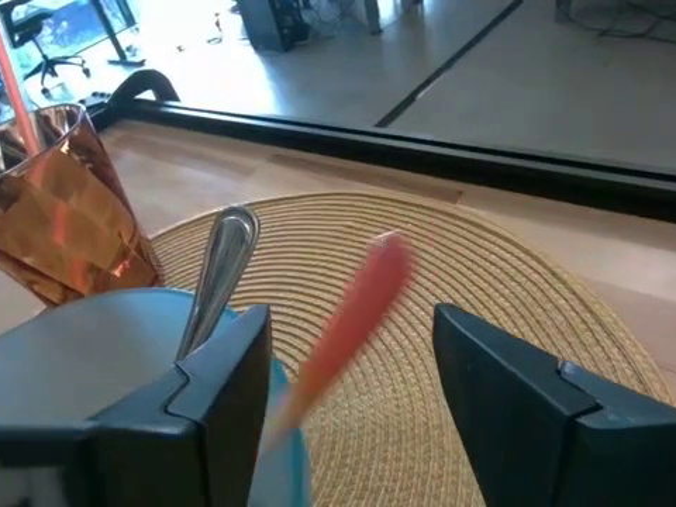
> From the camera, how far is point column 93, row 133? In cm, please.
23.2 cm, roughly.
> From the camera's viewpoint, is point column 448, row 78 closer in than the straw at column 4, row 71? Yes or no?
No
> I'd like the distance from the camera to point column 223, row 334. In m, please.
0.087 m or so.
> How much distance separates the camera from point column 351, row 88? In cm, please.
250.2 cm, roughly.
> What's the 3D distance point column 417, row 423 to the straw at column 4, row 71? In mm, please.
roughly 284 mm
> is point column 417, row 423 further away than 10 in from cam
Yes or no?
No
